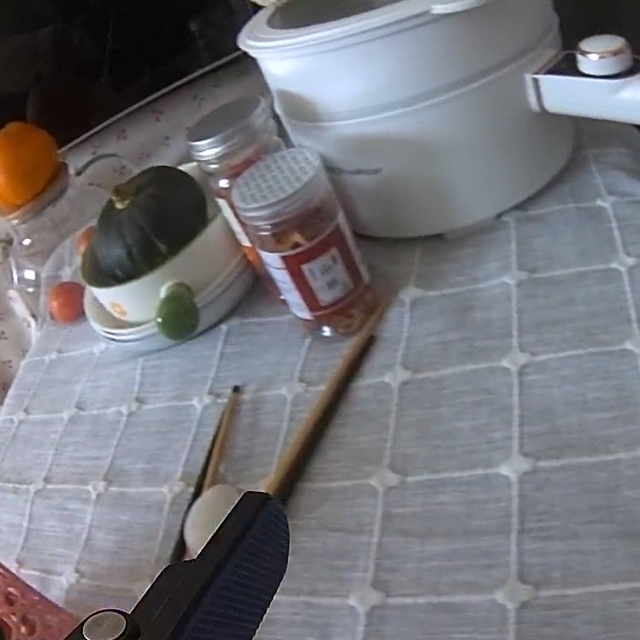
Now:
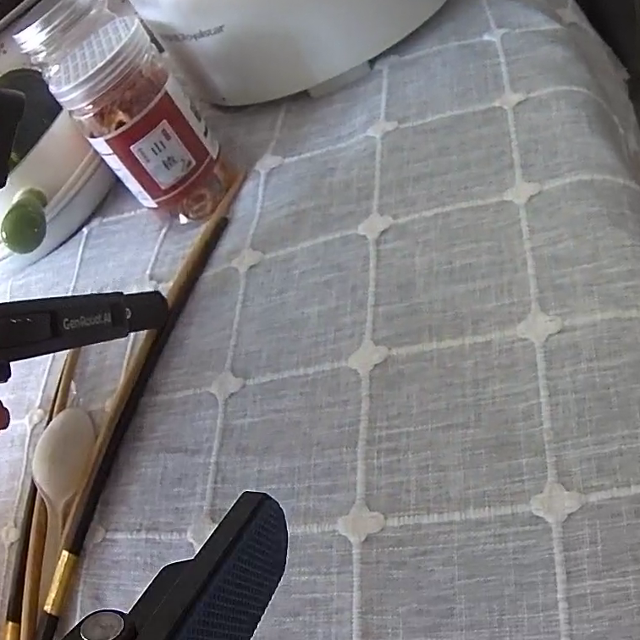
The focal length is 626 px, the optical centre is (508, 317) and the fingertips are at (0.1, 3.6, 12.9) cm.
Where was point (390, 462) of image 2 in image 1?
[540, 547]
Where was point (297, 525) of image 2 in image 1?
[458, 594]
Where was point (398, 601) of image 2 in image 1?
out of view
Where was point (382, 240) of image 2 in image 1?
[523, 372]
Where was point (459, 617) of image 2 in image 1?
out of view
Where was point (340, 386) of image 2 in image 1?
[493, 487]
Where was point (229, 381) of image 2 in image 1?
[388, 477]
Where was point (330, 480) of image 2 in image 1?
[488, 559]
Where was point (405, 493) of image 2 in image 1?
[553, 570]
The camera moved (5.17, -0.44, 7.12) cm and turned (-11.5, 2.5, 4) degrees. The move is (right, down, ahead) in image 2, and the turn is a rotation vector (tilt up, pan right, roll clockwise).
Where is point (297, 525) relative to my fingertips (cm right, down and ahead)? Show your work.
Same point in image 1: (458, 594)
Lens distortion: too large to triangulate
Estimated depth ≈ 21.9 cm
Right of the camera ≈ -8.0 cm
Down from the camera ≈ 7.9 cm
Offset = (right, down, depth) - fingertips = (-8.0, 7.9, 21.9) - (0.1, 3.6, 12.9) = (-8.1, 4.3, 9.0) cm
If I closed now, would that point be between the fingertips? no
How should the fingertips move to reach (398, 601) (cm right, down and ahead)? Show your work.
Same point in image 1: out of view, so can't triangulate
Estimated depth ≈ 19.5 cm
Right of the camera ≈ -3.8 cm
Down from the camera ≈ 9.7 cm
Offset = (right, down, depth) - fingertips = (-3.8, 9.7, 19.5) - (0.1, 3.6, 12.9) = (-3.9, 6.1, 6.6) cm
If I closed now, would that point be between the fingertips? no
